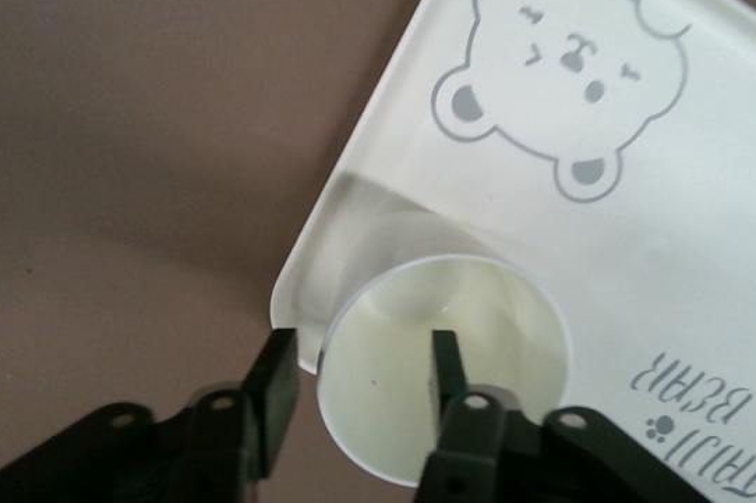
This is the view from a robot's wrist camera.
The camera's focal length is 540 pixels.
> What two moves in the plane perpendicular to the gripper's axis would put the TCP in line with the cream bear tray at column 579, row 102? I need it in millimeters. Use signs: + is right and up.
[89, 87]
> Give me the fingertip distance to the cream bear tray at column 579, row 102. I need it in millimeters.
145
